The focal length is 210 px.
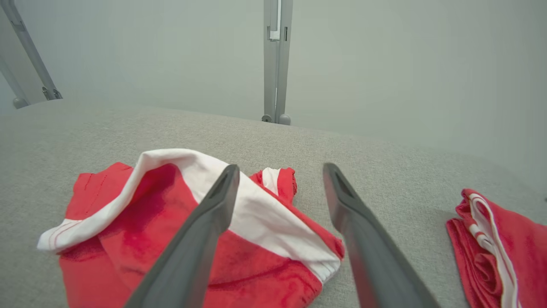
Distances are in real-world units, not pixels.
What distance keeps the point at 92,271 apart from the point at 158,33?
2.378 ft

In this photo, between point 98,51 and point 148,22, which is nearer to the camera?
point 148,22

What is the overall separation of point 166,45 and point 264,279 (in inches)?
30.00

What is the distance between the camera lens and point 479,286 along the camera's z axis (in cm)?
16.8

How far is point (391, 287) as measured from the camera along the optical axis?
0.06 metres

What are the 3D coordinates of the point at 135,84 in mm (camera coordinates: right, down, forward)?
(-521, -260, 781)

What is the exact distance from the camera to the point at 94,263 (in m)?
0.15

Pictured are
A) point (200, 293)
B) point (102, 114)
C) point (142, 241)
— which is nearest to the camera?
point (200, 293)

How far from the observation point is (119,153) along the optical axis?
0.30m

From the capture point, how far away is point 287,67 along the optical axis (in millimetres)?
637

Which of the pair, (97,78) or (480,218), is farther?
(97,78)

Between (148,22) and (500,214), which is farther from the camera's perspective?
(148,22)

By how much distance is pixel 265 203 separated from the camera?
0.14 m

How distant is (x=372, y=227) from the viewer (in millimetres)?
73

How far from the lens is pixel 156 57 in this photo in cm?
70.0

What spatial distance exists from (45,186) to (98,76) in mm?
770

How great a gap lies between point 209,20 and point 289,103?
339mm

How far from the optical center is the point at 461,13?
0.47 meters

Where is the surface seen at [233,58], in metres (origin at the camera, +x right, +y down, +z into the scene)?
(-0.123, -0.292, 0.646)

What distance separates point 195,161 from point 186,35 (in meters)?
0.65

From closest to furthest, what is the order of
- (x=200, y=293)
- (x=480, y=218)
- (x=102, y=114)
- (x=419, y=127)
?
(x=200, y=293), (x=480, y=218), (x=102, y=114), (x=419, y=127)

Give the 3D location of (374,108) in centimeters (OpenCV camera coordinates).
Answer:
(31.0, -13.6, 64.2)

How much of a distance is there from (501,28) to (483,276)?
0.61 m
